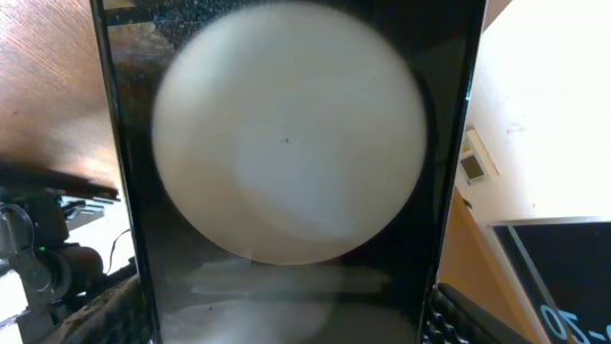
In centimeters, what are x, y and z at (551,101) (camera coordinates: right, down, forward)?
(39.4, -11.3, 59.5)

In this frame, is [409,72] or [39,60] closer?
[409,72]

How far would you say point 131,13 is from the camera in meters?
0.07

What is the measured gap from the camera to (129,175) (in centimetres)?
7.9

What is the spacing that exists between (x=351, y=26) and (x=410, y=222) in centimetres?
4.5

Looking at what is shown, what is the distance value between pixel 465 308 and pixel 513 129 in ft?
2.42

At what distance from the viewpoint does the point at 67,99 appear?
34.2 cm

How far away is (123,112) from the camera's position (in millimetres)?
74

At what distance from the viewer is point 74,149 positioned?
44.4 centimetres

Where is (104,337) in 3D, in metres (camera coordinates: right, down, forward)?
(-0.040, 0.033, 0.071)

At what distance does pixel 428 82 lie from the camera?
2.93 inches

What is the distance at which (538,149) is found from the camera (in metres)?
0.67

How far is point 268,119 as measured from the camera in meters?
0.07

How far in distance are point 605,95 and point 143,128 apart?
62.1 cm

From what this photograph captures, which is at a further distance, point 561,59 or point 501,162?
point 501,162

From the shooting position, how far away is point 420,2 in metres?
0.07

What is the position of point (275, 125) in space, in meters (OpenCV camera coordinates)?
(-0.006, -0.010, 0.075)

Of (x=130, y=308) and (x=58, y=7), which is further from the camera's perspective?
(x=58, y=7)

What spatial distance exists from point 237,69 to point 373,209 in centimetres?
4.2

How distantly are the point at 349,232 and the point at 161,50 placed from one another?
55 millimetres

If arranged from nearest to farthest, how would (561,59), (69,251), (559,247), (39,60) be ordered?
1. (39,60)
2. (69,251)
3. (561,59)
4. (559,247)

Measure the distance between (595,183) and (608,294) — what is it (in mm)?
287

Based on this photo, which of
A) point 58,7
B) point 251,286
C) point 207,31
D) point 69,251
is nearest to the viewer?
point 207,31
